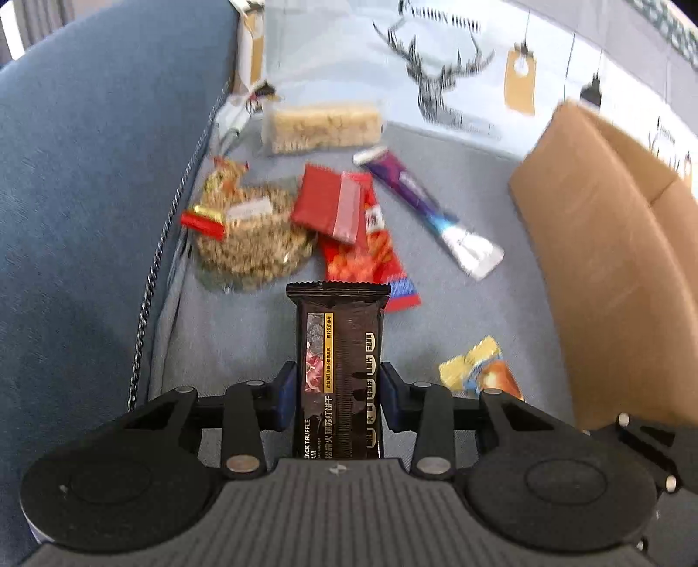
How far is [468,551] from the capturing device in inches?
1.46

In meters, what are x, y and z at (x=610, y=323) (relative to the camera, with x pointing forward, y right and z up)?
(0.191, 0.213, -0.025)

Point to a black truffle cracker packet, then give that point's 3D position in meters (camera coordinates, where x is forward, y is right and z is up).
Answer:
[338, 349], at (0.138, -0.001, -0.025)

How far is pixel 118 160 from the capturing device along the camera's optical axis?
0.397 ft

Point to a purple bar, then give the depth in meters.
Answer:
[428,214], 0.270 meters

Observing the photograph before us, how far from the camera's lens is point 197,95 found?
0.216 metres

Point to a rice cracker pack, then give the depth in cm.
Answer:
(323,127), 27.6 cm

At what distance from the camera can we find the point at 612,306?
190mm

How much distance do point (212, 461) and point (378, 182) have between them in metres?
0.261

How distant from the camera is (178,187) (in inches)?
8.31

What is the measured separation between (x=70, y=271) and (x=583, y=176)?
354mm

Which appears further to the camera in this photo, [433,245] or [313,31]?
[313,31]

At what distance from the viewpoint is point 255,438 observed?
0.068 metres

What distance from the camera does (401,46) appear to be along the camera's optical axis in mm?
359

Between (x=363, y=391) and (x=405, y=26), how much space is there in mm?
479

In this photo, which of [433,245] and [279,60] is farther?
[279,60]

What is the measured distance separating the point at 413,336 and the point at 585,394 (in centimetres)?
16.4

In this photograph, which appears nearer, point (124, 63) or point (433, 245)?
point (124, 63)

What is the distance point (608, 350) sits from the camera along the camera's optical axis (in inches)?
7.47

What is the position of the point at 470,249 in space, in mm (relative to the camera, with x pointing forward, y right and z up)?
(256, 108, 36)

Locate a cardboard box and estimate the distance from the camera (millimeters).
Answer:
(611, 262), 191 millimeters
